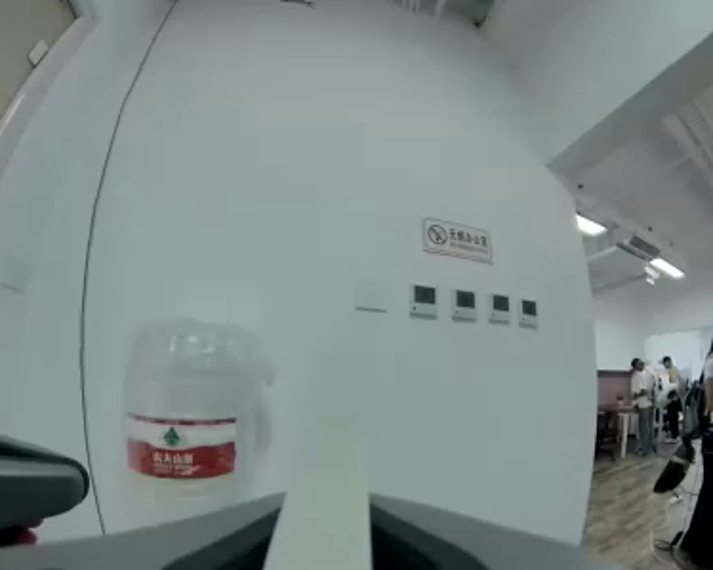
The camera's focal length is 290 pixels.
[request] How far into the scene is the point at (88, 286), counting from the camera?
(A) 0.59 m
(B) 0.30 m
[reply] (A)
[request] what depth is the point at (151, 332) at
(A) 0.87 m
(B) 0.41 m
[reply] (B)
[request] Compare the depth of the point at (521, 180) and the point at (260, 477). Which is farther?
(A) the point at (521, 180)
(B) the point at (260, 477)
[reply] (A)
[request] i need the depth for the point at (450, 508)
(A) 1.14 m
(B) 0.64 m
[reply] (B)
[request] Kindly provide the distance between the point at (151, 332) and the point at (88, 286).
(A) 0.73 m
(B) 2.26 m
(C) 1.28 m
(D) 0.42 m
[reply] (D)
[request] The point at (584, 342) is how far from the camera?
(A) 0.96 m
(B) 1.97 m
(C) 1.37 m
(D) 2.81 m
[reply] (A)
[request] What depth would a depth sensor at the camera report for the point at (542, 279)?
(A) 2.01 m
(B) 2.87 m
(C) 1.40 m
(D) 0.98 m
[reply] (D)
